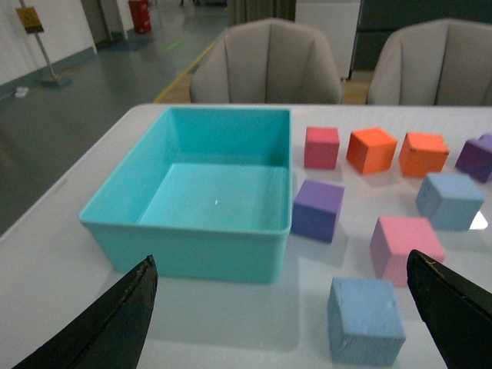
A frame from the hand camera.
(1) what sideways move puts the gripper in line with the turquoise bin at pixel <197, 197>? (in cm) No need to be exact. Say it as you would aloud.
Solution: left nine centimetres
(2) How far are the fingers' ends from the purple cube at pixel <318, 200>? (in cm) No need to be exact. Say it as you would aloud.
Solution: thirty-two centimetres
(3) How far in the gripper's pointing direction does the turquoise bin at pixel <197, 197> lie beyond the fingertips? (in cm) No need to be exact. Say it as you would aloud.
Solution: thirty-seven centimetres
